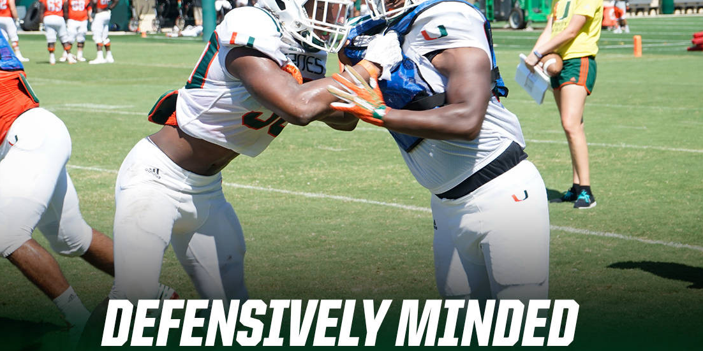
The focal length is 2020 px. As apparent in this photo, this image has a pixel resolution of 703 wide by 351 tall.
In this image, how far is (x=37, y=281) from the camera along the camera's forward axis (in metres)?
9.18

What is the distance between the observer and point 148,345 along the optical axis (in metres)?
9.16

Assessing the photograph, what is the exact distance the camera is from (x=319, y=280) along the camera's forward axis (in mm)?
11814

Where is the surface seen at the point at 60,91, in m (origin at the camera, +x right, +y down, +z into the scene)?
(-4.88, -1.41, 33.86)

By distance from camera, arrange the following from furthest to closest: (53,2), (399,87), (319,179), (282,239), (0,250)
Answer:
(53,2)
(319,179)
(282,239)
(0,250)
(399,87)

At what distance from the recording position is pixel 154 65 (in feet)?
148

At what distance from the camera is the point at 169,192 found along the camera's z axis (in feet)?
26.9

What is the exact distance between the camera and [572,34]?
52.3 feet

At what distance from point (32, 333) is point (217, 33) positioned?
9.03 feet

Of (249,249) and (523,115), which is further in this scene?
(523,115)

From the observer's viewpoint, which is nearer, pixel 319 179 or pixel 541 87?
pixel 541 87

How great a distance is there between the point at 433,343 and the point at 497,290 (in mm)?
1179

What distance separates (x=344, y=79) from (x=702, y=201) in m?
8.90

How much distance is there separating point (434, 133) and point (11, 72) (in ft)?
12.4

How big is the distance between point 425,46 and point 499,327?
4.08 feet

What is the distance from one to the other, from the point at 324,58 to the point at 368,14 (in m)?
0.30

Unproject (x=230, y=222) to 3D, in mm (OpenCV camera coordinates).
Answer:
(-529, 207, 8841)

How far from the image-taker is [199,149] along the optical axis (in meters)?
8.33

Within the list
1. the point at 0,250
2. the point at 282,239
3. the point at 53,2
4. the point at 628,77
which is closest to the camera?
the point at 0,250

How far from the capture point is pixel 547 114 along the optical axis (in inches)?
1041

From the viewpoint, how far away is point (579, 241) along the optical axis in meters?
13.5

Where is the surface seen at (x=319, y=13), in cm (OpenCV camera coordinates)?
(-12, -62, 778)

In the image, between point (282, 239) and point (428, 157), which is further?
point (282, 239)
